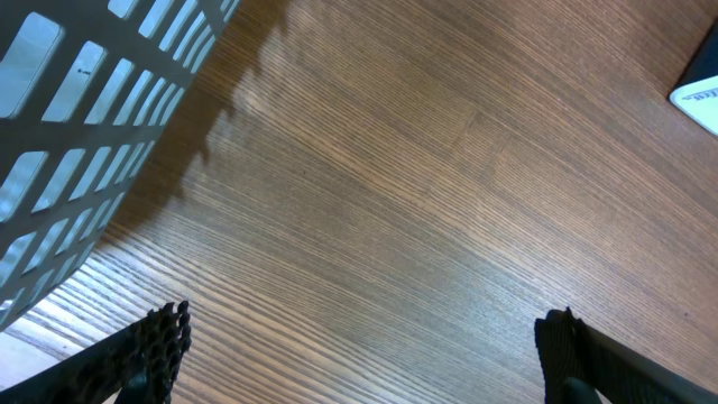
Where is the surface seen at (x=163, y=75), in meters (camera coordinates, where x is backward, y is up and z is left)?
(-0.170, 0.060, 0.093)

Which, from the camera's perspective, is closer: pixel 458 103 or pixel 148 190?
pixel 148 190

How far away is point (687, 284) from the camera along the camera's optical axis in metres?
0.363

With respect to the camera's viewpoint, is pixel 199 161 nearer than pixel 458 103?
Yes

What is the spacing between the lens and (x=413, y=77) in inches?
11.37

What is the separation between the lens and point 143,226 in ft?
0.890

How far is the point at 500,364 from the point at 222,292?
259 mm

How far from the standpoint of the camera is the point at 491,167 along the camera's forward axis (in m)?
0.310

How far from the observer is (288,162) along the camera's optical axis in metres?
0.282

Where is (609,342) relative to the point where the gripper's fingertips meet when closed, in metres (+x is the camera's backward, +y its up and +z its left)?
(0.022, 0.005, -0.052)

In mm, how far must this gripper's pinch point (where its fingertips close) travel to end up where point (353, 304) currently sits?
218

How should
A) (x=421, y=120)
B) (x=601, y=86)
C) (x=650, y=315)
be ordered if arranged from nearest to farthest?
(x=421, y=120)
(x=601, y=86)
(x=650, y=315)

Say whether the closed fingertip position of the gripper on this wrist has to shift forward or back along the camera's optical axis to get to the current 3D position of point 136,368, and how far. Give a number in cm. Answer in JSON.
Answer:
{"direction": "back", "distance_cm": 1.7}

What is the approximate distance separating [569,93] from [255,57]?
0.862ft

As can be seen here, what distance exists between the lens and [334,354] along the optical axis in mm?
311

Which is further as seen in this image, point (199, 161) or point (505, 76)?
point (505, 76)

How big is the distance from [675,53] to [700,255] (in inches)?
7.83

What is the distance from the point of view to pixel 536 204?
1.058 feet

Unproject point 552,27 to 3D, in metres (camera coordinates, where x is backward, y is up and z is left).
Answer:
(-0.302, 0.147, -0.162)

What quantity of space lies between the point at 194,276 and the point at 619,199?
1.246 ft

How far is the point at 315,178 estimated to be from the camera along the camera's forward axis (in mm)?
287

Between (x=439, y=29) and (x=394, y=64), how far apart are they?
0.046 m

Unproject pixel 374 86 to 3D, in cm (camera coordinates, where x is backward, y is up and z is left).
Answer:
(-28.5, 9.1, -1.1)

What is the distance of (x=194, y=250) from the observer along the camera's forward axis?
28.0 centimetres

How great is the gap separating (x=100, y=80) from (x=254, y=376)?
0.261 m

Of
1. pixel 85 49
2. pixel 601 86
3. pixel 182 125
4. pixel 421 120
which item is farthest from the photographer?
pixel 601 86

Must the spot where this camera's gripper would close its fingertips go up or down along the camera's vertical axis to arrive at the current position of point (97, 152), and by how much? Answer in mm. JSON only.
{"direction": "up", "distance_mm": 55}
